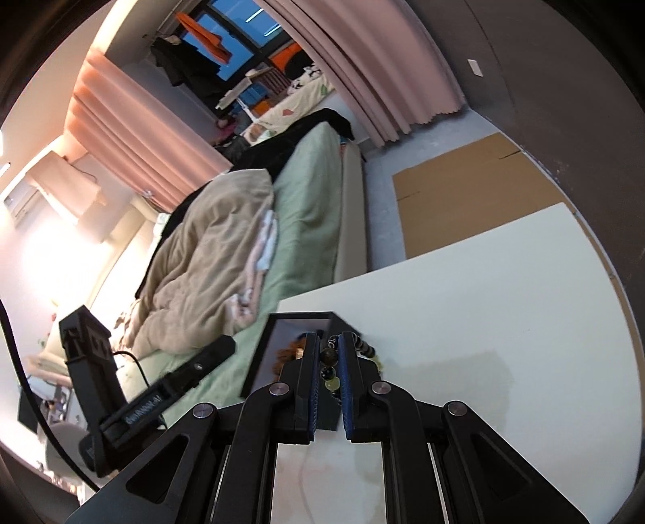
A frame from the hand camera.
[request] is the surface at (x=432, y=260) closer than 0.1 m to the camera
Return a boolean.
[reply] False
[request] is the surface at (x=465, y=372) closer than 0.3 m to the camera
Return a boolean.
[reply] True
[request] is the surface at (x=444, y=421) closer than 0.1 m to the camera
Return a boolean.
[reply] True
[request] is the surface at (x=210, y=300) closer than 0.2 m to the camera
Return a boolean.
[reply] False
